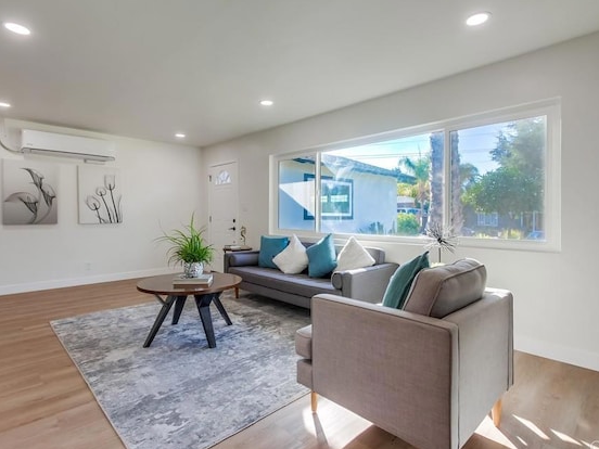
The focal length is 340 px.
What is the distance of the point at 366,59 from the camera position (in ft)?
9.41

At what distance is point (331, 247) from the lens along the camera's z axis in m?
3.95

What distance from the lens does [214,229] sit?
6.68m

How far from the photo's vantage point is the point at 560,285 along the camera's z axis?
2590 millimetres

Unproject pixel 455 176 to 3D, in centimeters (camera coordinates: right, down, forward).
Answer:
(156, -48, 330)

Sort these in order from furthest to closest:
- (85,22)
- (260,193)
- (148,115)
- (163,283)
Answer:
(260,193) > (148,115) > (163,283) > (85,22)

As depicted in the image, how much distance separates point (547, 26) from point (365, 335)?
2.53 m

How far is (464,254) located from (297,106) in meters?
2.59

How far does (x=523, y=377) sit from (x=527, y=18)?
2.49m

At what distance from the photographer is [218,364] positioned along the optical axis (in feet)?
8.52

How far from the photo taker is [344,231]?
4435 millimetres

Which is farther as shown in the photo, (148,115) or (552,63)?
(148,115)

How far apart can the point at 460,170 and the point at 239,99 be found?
2574 millimetres

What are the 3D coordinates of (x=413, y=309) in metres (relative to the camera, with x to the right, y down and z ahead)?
(0.52, 0.39, 1.50)

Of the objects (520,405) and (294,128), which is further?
(294,128)

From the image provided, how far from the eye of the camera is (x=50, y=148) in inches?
198

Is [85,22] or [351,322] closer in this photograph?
[351,322]

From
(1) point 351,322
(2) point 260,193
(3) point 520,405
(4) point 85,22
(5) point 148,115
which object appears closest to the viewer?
(1) point 351,322

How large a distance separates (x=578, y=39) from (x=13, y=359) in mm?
5066

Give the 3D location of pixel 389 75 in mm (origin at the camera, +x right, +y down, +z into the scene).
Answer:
(861, -1429, 3192)

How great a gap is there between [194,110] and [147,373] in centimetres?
321

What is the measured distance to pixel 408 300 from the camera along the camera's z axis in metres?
1.55

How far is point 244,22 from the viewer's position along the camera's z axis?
237cm
